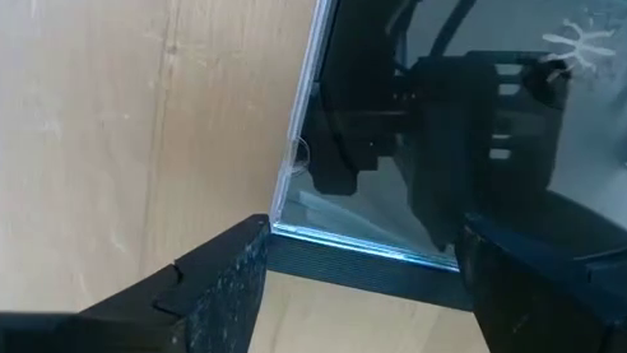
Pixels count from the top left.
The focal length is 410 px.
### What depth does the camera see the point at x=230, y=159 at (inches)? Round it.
4 in from the camera.

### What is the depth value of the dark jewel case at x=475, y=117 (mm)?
It's about 102 mm away.

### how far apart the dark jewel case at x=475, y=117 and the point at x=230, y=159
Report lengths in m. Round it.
It's about 0.06 m.

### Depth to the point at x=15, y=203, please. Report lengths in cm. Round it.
Maybe 12 cm.

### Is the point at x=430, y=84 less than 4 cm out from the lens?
no

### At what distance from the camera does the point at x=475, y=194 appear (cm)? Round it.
About 11 cm from the camera.

